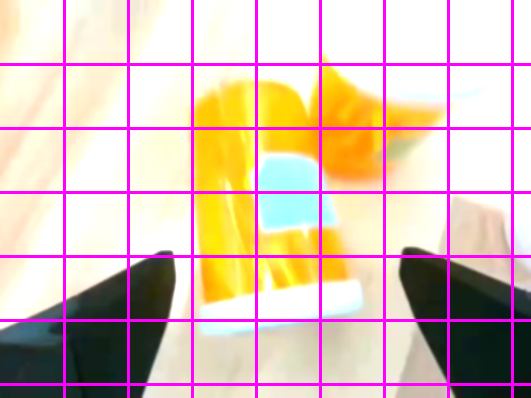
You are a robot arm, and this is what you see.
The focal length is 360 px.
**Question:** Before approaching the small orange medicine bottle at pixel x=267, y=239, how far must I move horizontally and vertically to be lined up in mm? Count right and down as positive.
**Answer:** (-7, -17)

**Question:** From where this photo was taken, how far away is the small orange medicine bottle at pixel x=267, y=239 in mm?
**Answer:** 87

